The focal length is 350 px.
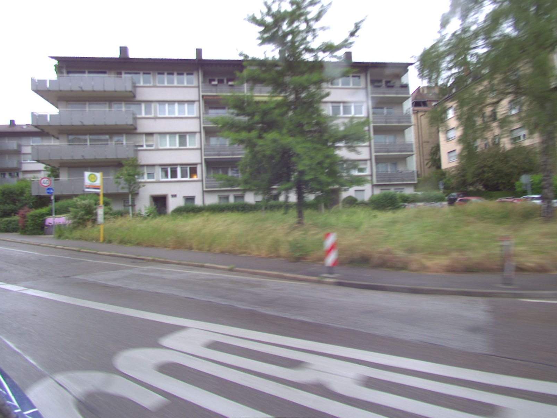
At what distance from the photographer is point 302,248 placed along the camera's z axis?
10.2 metres

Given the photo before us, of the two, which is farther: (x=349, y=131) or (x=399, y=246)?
(x=349, y=131)

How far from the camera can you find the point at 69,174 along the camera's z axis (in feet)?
93.6

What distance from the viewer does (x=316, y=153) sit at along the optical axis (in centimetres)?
1277

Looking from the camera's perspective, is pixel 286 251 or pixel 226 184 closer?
pixel 286 251

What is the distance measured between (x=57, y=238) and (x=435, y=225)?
16.4 meters

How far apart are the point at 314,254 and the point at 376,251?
1.69m

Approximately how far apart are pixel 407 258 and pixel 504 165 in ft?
121

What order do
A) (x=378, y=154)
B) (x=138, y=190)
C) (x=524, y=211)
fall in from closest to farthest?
1. (x=524, y=211)
2. (x=138, y=190)
3. (x=378, y=154)

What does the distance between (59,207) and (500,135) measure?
26.3m

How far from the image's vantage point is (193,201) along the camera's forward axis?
97.4ft

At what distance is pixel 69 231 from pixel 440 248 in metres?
18.9

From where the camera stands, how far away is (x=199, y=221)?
13868 millimetres

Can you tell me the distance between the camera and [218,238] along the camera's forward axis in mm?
12215

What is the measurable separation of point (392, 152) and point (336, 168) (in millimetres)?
20775

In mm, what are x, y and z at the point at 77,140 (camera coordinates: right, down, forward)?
(-16628, -5494, 28754)

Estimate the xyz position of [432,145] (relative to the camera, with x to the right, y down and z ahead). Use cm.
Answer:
(2945, -1180, 6626)

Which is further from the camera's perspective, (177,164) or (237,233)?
(177,164)

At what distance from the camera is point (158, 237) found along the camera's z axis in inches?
565

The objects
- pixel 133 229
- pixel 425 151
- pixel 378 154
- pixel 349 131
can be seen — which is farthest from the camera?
pixel 425 151

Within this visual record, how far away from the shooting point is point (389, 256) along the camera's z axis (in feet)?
28.4

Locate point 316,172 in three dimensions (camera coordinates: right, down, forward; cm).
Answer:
(159, -146, 1434)

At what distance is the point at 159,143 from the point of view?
1228 inches
